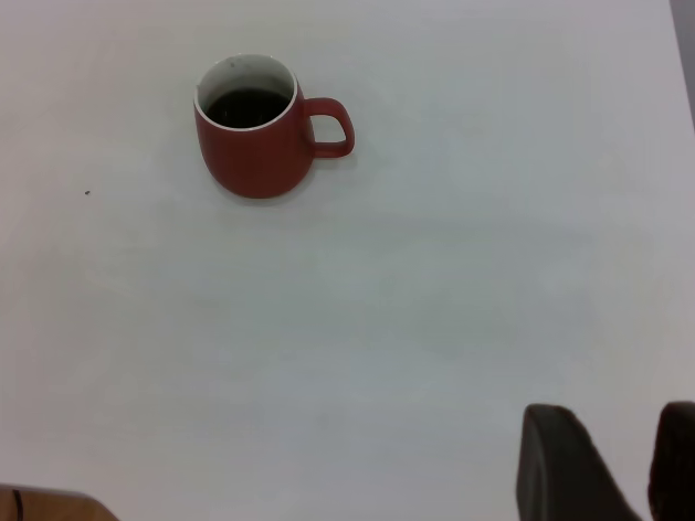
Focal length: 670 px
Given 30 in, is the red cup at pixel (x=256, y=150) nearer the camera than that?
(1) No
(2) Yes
2
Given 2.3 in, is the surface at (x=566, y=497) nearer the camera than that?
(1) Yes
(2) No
2
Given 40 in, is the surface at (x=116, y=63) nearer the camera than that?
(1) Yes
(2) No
1
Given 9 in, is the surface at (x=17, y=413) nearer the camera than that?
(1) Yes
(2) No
2
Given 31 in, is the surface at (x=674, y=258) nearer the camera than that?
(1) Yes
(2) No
1
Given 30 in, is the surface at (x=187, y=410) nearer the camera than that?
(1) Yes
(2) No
1
